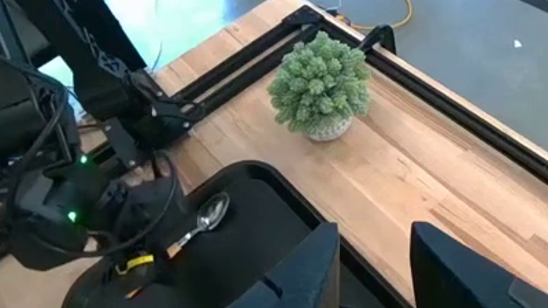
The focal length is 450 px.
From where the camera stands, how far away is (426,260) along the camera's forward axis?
8.6cm

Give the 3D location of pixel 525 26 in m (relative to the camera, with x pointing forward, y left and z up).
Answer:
(1.828, -1.103, 0.564)

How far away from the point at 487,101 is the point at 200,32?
1511mm

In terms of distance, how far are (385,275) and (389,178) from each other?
0.480 feet

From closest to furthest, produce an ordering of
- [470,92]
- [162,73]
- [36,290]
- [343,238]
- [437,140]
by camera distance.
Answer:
1. [343,238]
2. [437,140]
3. [36,290]
4. [162,73]
5. [470,92]

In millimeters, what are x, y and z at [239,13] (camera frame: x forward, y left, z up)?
(2464, 179, 760)

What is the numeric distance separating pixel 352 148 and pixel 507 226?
251 millimetres

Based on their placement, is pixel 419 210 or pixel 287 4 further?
pixel 287 4

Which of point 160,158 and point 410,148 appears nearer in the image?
point 410,148

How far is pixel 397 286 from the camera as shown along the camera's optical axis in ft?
1.761

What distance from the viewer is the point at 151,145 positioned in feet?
2.540

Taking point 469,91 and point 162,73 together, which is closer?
point 162,73

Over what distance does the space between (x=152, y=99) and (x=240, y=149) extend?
0.163m

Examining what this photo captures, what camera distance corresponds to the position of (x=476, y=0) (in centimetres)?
201.0

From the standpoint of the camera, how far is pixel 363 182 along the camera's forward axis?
63.9 centimetres

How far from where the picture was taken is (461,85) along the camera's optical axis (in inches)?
68.74

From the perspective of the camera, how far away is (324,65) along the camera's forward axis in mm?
611

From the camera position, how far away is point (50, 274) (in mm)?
705

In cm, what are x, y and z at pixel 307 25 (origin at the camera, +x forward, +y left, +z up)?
(85.1, -6.6, 24.5)

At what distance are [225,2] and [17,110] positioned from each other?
2.259m

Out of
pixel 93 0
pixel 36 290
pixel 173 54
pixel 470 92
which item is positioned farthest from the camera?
pixel 173 54

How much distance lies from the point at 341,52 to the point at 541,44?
1550 mm

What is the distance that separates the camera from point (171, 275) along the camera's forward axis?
1.999 feet
